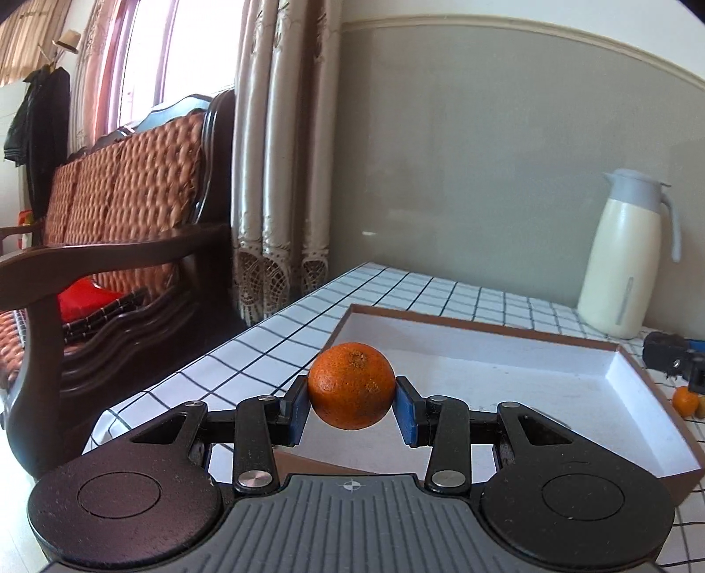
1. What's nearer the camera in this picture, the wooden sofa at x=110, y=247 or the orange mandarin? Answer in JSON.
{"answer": "orange mandarin"}
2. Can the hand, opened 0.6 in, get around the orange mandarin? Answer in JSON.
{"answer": false}
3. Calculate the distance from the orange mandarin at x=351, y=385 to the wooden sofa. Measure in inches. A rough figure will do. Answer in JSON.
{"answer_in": 20}
